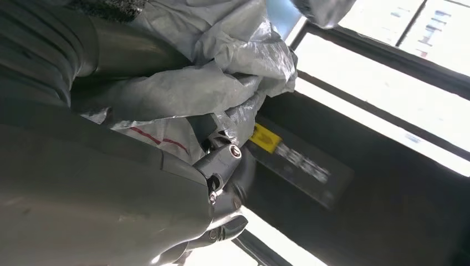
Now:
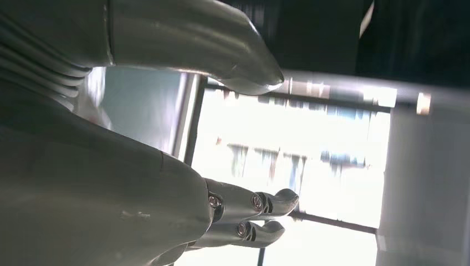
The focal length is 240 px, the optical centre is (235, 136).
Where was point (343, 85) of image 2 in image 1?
out of view
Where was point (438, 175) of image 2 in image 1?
out of view
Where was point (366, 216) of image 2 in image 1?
out of view
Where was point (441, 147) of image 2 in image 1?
out of view
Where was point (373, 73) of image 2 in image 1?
out of view
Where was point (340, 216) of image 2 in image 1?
out of view
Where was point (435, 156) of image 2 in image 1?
out of view
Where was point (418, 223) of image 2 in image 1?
out of view
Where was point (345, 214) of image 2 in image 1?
out of view
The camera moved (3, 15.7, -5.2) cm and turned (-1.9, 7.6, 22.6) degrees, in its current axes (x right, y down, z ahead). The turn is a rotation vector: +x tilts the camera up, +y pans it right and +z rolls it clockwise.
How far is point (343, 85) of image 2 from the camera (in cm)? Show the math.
Match in image 1: out of view, so can't triangulate
Estimated depth: about 30.7 cm
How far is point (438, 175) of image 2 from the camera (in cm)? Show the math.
Match in image 1: out of view, so can't triangulate
Estimated depth: about 190.8 cm
